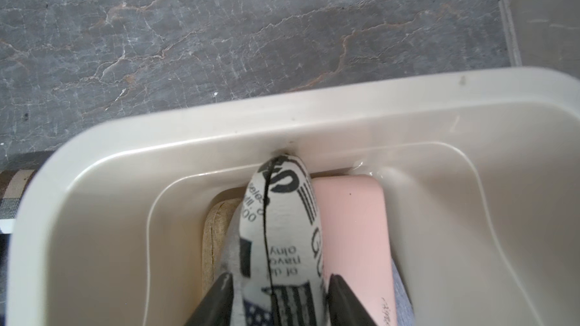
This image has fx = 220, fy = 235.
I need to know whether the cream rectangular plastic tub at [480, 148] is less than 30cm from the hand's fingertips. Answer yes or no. Yes.
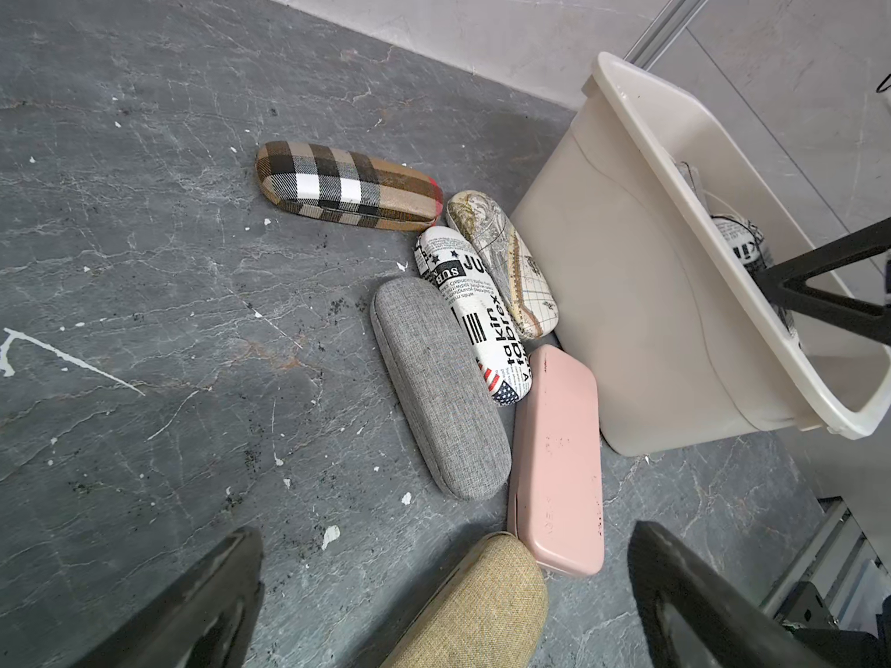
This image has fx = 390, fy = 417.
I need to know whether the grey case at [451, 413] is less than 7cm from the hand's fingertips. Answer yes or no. No.
